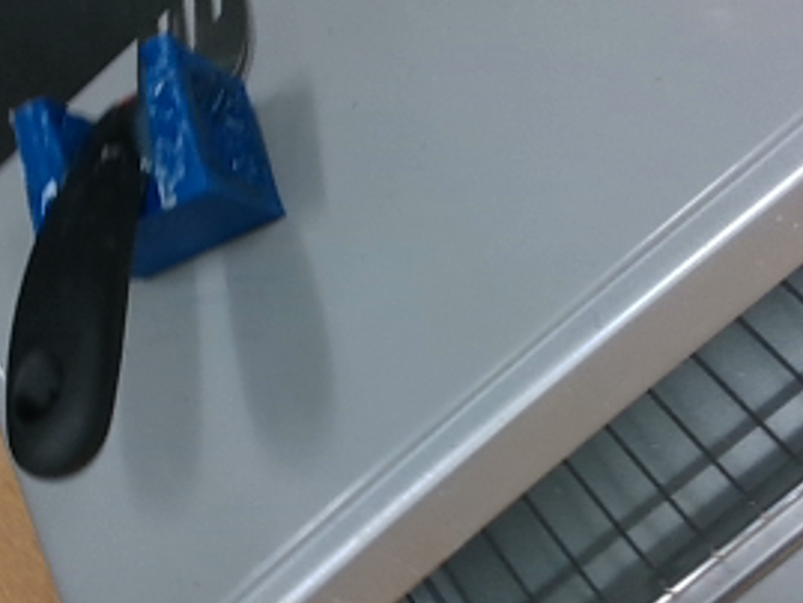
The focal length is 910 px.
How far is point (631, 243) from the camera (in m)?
0.198
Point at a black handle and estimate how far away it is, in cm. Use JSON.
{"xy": [73, 302], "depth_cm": 18.1}
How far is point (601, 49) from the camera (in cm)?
21.8
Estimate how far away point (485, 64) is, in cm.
23.2
